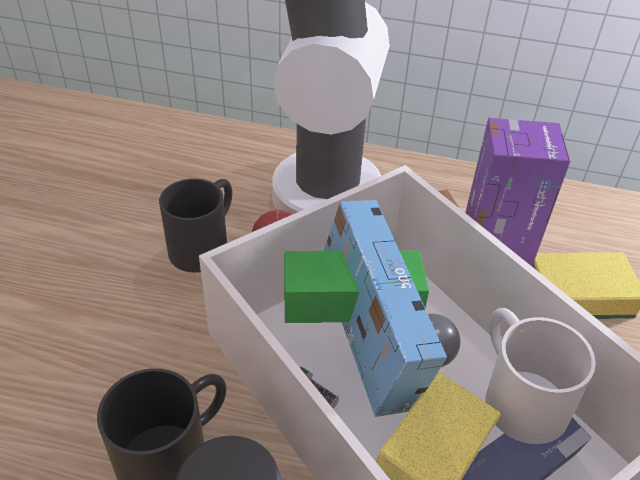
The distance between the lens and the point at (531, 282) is 661 millimeters.
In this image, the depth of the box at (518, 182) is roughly 699 millimeters.
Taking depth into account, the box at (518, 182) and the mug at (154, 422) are 430 millimeters apart.
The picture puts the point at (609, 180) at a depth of 1150 millimeters.
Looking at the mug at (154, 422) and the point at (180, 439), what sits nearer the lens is the point at (180, 439).
